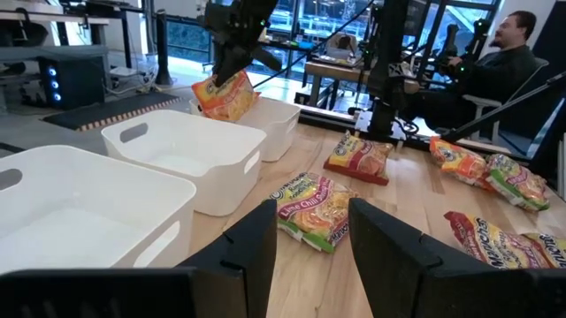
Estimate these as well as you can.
Depth relative to the camera, the white bin at column 97, row 212 vs the orange-trimmed packet at column 356, row 160: closer or farther?
Answer:
closer
If the goal is to move the gripper away from the white bin at column 97, row 212, is the correct sideways direction left or right?
Answer:
right
So in this shot, is the orange-trimmed packet at column 356, row 160 right or left of the white bin at column 97, row 212?
Answer:
right
From the white bin at column 97, row 212, is the orange-trimmed packet at column 356, row 160 down or up in the frame?
Answer:
up
